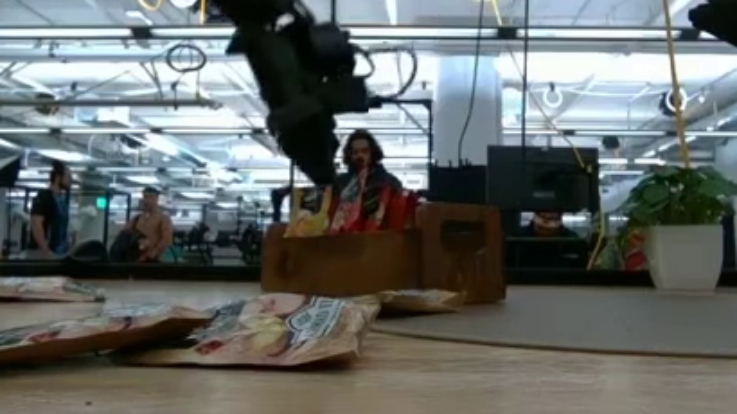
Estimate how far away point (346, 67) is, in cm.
73.5
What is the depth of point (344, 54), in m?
0.723
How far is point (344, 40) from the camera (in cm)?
72.7
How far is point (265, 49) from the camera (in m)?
0.656
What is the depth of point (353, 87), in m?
0.652
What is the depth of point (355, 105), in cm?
66.8
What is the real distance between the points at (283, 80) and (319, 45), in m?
0.075
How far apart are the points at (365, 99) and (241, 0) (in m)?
0.174
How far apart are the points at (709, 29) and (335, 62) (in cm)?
42.6
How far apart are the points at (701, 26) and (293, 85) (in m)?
0.409
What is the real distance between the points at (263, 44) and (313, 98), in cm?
12.7
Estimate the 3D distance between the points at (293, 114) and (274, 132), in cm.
2.6
